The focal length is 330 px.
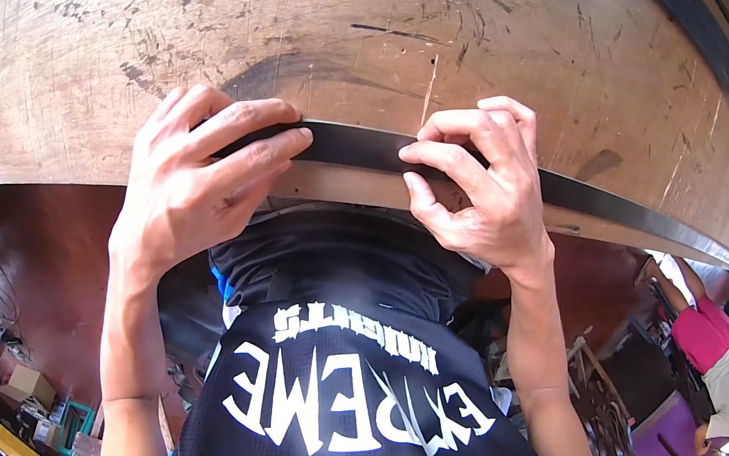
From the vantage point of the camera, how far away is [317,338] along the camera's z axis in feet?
0.902

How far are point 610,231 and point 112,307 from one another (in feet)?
1.675

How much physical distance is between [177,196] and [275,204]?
0.861ft

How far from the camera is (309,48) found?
0.636 feet

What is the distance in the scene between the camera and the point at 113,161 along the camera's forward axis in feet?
0.687

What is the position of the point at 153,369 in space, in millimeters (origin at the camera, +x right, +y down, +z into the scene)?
(-218, 144, 271)

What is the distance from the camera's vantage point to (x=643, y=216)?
0.305 metres

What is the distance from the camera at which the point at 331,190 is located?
25.2cm

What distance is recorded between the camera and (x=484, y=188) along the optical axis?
0.192 meters

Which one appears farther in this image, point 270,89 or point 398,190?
point 398,190

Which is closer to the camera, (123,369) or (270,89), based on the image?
(270,89)

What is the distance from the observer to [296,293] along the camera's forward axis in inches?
13.68

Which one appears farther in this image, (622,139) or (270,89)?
(622,139)

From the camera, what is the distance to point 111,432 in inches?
7.87

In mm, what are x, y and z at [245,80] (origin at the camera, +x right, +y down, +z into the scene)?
(-79, -100, 199)

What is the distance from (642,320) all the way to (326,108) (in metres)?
3.254

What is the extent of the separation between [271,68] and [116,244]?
162 millimetres

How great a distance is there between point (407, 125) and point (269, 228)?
22.4cm

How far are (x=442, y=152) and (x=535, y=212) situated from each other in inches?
3.41

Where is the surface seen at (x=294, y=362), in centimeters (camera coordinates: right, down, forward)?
(-6.0, 11.5, 26.4)

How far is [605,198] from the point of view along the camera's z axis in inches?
11.24
